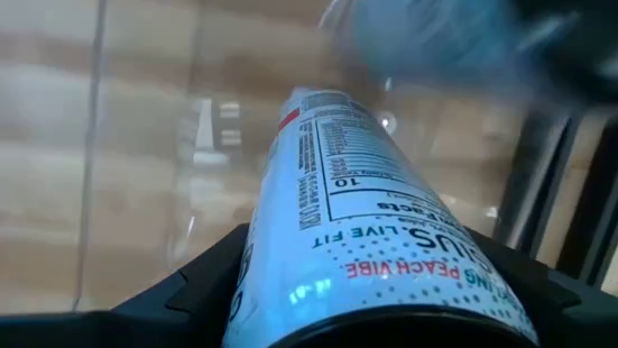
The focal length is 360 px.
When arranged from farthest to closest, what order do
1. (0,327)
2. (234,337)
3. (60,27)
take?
(60,27) > (234,337) > (0,327)

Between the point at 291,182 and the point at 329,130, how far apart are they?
0.033m

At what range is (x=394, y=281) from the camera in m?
0.062

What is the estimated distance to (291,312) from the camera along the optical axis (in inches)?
2.48

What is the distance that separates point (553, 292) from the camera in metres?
0.063

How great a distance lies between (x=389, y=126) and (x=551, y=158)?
4.04 inches

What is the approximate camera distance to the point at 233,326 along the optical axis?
0.069m

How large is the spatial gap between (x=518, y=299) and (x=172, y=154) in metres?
0.190

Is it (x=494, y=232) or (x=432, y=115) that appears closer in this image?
(x=432, y=115)

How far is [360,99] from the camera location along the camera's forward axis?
0.210 metres

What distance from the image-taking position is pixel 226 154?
214mm

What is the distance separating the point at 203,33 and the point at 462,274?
0.181m

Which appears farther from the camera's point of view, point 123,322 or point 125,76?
point 125,76

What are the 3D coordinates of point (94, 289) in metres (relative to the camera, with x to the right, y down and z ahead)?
(-0.135, 0.073, 0.232)

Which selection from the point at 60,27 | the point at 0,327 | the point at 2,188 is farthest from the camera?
the point at 2,188

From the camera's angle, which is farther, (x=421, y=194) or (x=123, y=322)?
(x=421, y=194)

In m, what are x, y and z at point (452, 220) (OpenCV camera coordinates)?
(0.034, 0.011, 0.085)

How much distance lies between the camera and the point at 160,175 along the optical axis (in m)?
0.215

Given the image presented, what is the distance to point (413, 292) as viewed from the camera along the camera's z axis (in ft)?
0.198

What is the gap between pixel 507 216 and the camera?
0.235 m

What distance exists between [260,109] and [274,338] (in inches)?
6.38

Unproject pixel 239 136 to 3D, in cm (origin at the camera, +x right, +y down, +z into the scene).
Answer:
(-4.0, -2.2, 21.2)

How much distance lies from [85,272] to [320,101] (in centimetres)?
18.4
